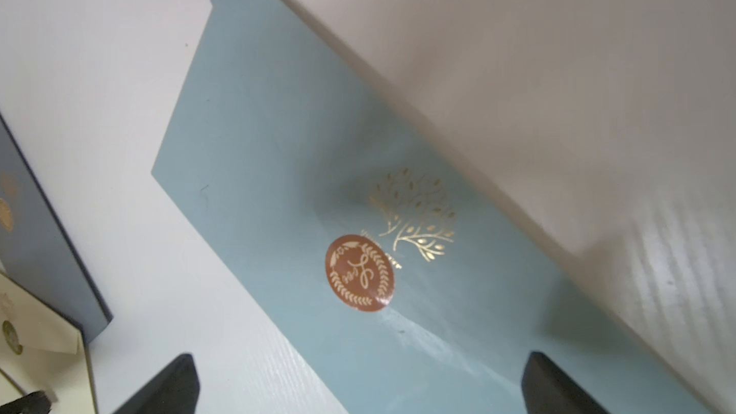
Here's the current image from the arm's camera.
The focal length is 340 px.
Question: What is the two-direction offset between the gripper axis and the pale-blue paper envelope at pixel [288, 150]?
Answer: left by 2.8 cm and up by 3.6 cm

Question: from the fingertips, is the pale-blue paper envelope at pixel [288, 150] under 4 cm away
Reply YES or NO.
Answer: NO

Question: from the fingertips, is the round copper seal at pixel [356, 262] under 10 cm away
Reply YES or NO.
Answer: YES

